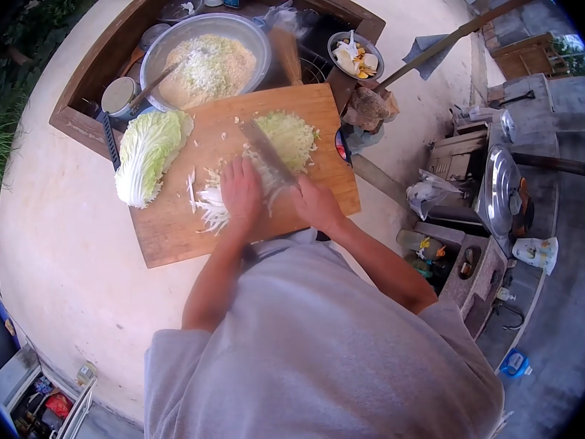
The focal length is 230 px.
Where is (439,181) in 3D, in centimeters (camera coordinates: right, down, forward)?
(104.5, -26.8, 133.3)

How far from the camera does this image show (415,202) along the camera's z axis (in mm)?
1330

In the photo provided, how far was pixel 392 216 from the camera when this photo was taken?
169.7 centimetres

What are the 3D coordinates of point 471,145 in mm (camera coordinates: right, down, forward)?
(1338, -545, 1214)

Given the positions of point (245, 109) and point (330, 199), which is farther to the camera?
point (245, 109)

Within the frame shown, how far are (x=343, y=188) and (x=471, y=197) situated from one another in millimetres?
1055

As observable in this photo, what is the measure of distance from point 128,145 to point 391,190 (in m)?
1.75

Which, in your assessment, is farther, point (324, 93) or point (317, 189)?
point (324, 93)

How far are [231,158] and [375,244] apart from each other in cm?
36.9

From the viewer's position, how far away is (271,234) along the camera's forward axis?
0.53m

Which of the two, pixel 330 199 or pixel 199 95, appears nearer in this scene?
pixel 330 199

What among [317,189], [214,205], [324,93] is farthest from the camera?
[324,93]

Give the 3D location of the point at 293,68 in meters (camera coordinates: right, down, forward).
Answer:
(0.004, -0.503, 0.629)

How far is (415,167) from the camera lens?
1755mm

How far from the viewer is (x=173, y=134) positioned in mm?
447

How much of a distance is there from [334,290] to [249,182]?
282mm

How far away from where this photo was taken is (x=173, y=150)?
46.1 centimetres

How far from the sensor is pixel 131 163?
16.07 inches

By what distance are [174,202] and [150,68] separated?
459 mm

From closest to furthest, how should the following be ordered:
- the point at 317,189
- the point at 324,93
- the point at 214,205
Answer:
the point at 317,189 → the point at 214,205 → the point at 324,93

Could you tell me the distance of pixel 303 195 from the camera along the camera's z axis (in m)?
0.42

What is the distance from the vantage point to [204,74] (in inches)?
20.86

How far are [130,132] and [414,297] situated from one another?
71.8 cm
